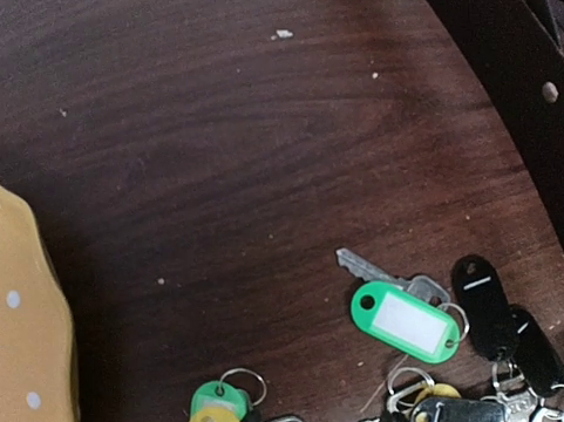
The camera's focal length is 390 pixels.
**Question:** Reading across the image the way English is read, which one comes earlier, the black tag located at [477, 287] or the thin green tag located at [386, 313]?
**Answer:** The thin green tag

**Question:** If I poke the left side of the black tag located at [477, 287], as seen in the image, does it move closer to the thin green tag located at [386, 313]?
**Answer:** No

